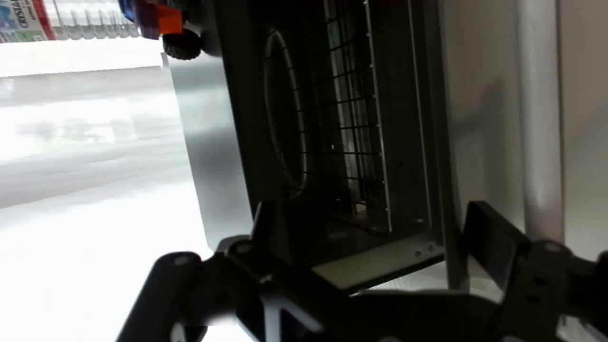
Tell me: the surface at x=417, y=320 or the surface at x=9, y=93, which is nearer the camera?
Answer: the surface at x=417, y=320
Tell me: the surface at x=237, y=16 or the surface at x=384, y=120, which is nearer the camera?
Answer: the surface at x=237, y=16
Tell me: the surface at x=588, y=108 or the surface at x=527, y=314, which is nearer the camera?
Answer: the surface at x=527, y=314
Depth of the surface at x=476, y=184 from the viewer, in inches? No need to be exact.
Answer: ~12 in
